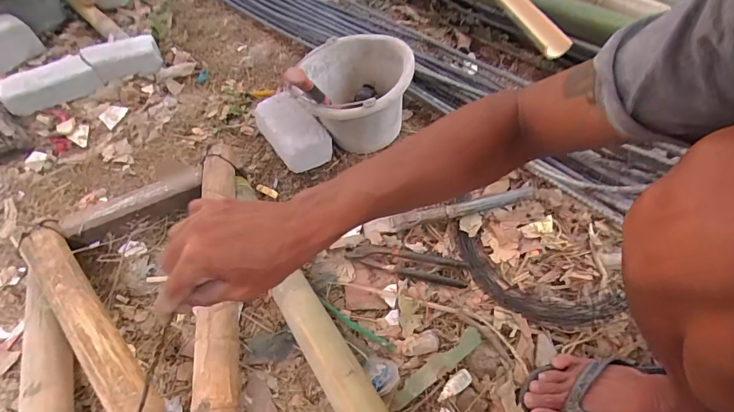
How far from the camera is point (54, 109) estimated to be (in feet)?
3.342

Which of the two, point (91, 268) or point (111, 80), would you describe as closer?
point (91, 268)

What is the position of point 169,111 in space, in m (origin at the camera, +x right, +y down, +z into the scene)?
(-0.515, -0.248, 0.992)

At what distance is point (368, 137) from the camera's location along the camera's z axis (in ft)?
2.602

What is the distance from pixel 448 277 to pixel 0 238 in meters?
0.903

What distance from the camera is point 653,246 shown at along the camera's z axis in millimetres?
235

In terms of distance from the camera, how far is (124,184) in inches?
33.43

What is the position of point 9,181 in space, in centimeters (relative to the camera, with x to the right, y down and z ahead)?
(-81.3, -5.5, 86.2)

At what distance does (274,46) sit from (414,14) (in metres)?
0.428

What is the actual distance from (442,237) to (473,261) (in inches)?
2.76

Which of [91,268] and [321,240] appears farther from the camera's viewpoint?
[91,268]

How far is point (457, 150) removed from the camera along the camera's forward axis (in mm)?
358

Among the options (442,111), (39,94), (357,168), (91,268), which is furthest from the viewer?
(39,94)

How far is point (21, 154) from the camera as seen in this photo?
91.1cm

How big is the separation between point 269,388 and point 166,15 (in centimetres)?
125.9

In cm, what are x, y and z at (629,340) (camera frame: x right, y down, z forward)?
(39.3, 20.2, 56.8)

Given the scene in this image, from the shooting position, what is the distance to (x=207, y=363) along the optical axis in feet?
1.670

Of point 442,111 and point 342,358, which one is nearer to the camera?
point 342,358

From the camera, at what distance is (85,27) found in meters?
1.299

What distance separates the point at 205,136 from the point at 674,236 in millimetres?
933

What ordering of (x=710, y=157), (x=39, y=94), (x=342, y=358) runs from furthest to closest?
1. (x=39, y=94)
2. (x=342, y=358)
3. (x=710, y=157)

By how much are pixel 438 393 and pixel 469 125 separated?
0.404 metres

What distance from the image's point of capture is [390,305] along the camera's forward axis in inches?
25.49
